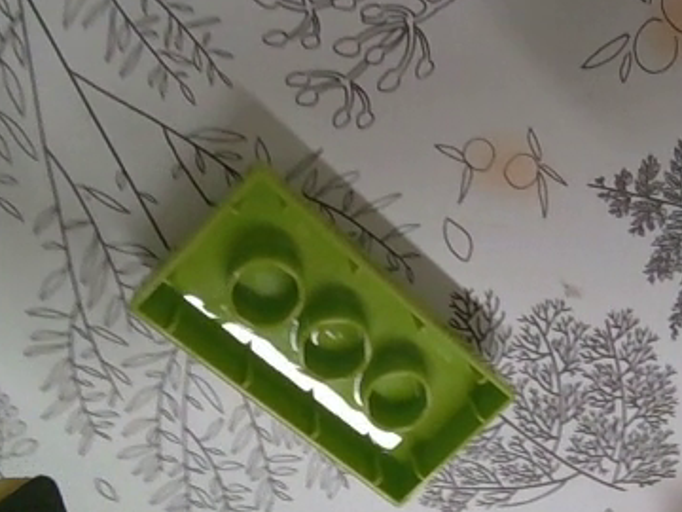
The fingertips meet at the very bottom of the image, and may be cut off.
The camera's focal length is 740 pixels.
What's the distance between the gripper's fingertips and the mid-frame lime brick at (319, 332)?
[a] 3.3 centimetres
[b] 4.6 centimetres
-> [b] 4.6 centimetres
